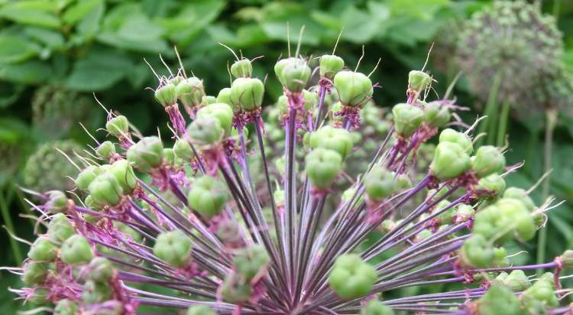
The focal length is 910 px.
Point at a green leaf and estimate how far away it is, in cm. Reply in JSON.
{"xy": [98, 70], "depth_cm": 63.9}
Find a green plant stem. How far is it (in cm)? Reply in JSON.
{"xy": [546, 183], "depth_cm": 61.2}
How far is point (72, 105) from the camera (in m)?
0.646
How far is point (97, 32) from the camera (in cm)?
63.2
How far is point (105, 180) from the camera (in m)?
0.384
